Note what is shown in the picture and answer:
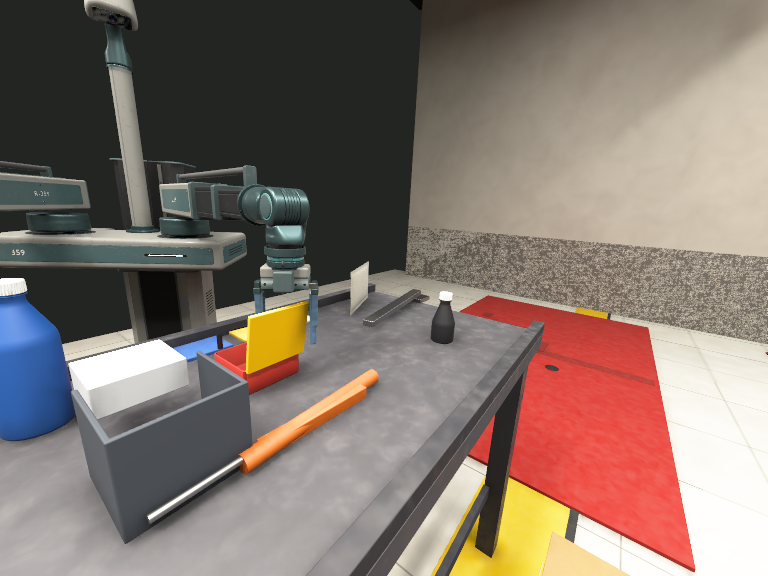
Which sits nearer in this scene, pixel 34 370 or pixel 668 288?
pixel 34 370

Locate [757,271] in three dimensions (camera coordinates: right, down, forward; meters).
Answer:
(3.661, -0.162, 3.105)

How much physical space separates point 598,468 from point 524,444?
0.318 metres

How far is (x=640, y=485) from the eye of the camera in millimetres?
1391

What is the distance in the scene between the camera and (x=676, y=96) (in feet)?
10.587

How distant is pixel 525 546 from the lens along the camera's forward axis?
113.0 centimetres

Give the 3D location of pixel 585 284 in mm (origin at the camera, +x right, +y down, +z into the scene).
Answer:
(2539, -44, 3991)

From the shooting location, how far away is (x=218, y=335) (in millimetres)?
609

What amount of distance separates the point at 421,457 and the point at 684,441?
2139mm

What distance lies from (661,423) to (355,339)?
2048mm

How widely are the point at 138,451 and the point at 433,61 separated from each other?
5.646m

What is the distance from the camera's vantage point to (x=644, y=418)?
1858mm

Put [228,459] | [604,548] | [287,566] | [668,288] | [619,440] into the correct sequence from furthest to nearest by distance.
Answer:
1. [668,288]
2. [619,440]
3. [604,548]
4. [228,459]
5. [287,566]

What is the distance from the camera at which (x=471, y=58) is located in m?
4.329

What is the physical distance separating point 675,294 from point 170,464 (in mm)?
4676

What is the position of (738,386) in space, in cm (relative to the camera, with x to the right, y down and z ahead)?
(259.0, 72.0, 231.4)

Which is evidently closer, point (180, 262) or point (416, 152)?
point (180, 262)

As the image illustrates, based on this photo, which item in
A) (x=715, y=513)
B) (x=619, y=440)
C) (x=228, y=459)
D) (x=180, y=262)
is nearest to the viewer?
(x=228, y=459)

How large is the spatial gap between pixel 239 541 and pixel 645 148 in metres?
4.661

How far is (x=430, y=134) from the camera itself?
487.1 centimetres

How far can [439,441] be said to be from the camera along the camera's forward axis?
1.424 ft

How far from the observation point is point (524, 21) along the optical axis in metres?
3.892

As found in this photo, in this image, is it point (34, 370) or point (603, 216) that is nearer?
point (34, 370)
